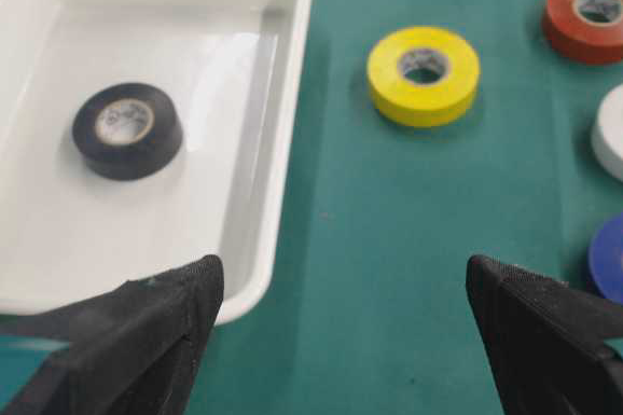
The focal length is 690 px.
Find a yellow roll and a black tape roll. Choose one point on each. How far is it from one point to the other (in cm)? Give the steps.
Yellow roll: at (423, 104), depth ≈ 44.7 cm
Black tape roll: at (125, 130), depth ≈ 45.9 cm
Difference across the image ≈ 19.8 cm
Depth difference = 45.9 - 44.7 = 1.2 cm
Straight-line distance = sqrt(difference across the image^2 + depth difference^2) = sqrt(19.8^2 + 1.2^2) = 19.8 cm
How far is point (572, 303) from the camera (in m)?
0.12
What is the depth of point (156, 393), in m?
0.13
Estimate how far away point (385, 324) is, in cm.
39.0
